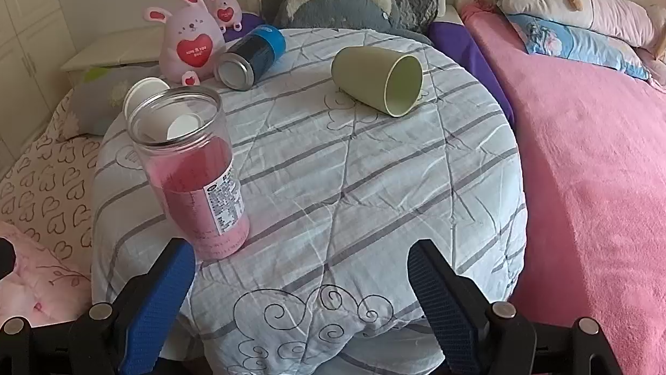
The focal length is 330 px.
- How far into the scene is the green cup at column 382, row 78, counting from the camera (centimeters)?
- 36 cm
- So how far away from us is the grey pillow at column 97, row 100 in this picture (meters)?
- 1.17 m
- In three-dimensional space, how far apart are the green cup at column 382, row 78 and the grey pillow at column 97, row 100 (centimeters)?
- 123 cm
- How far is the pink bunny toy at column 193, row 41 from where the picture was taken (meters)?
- 0.47 m
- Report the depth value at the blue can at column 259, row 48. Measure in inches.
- 18 in
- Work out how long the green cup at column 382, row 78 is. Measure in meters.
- 0.12 m
